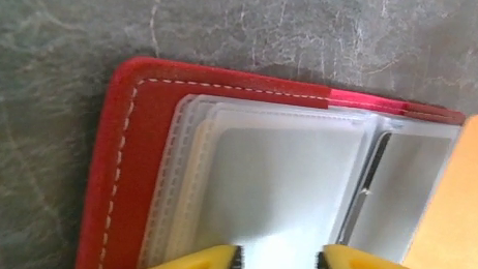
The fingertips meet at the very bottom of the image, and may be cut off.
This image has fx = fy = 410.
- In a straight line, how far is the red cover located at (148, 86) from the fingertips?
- About 0.052 meters.
